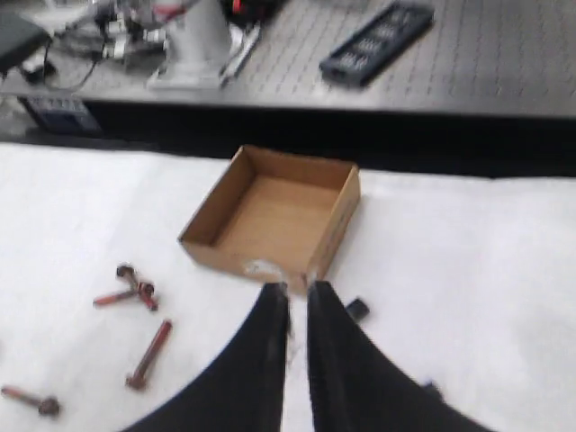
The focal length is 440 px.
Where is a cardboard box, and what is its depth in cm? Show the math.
Pixel: (337, 217)
Opposite edges: (207, 194), (344, 234)
Apparent size = sqrt((344 - 207)**2 + (234 - 194)**2) = 143 px
True size ~ 16.0 cm
Distance from the camera = focal length * true size / apparent size = 440 * 16.0 / 143 = 49.2 cm
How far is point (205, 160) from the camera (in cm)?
60.5
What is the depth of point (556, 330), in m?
0.373
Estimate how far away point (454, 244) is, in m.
0.446
